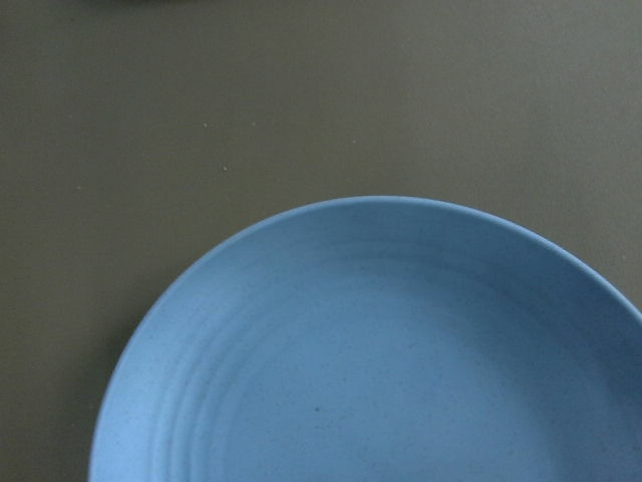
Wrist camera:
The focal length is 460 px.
<question>The surface at <582, 40> and the surface at <614, 365>: which of them is farther from the lens? Answer in a sentence.</question>
<answer>Checking the surface at <582, 40> against the surface at <614, 365>, the farther from the camera turns out to be the surface at <582, 40>.</answer>
<question>Checking: how far is the surface at <123, 221> from the surface at <378, 400> in meters? Answer in a sentence.</question>
<answer>The distance from the surface at <123, 221> to the surface at <378, 400> is 0.144 m.</answer>
<question>Tell me the distance from the viewpoint to the surface at <306, 63>. In meters, please. Answer in a sentence.</question>
<answer>In camera coordinates, the surface at <306, 63> has a depth of 0.213 m.</answer>
